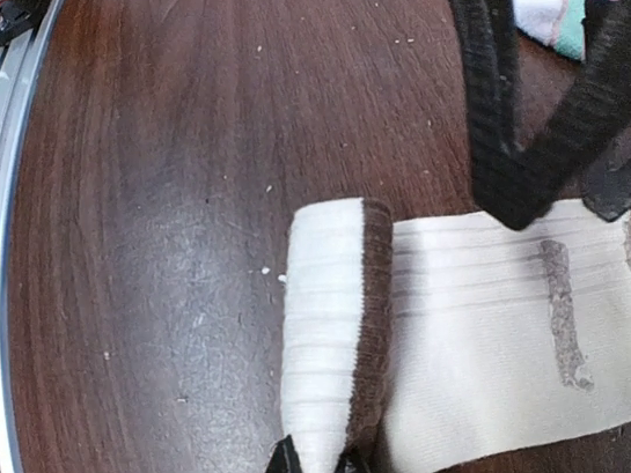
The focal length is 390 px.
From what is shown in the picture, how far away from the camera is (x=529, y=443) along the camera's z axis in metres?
0.093

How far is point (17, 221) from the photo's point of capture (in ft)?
0.477

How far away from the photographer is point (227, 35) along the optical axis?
163 mm

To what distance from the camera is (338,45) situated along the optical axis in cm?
15.2

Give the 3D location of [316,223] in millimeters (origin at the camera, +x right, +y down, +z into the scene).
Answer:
(0, -3, 99)

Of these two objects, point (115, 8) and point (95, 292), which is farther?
point (115, 8)

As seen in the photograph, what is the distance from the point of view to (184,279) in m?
0.126

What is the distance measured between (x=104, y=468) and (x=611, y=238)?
191mm

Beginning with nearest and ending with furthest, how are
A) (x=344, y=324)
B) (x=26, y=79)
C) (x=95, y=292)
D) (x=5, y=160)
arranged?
(x=344, y=324) < (x=95, y=292) < (x=5, y=160) < (x=26, y=79)

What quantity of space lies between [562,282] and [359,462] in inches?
3.20

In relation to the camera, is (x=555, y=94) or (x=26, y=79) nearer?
(x=555, y=94)

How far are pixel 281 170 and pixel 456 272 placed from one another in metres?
0.067

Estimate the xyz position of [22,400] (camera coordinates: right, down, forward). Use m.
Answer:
(-0.118, 0.065, 0.117)

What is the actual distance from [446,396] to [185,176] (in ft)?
0.376

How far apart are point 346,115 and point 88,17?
187mm

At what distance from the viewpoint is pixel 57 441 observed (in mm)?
111

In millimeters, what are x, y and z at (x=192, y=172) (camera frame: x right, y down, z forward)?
(-45, -24, 139)

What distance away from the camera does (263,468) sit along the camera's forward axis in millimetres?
103

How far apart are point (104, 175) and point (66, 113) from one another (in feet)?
0.180

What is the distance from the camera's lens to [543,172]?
6.1 centimetres

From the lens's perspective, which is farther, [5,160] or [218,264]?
[5,160]

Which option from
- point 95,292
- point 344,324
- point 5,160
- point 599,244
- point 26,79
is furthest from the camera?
point 26,79

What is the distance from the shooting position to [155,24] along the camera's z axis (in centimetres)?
17.5
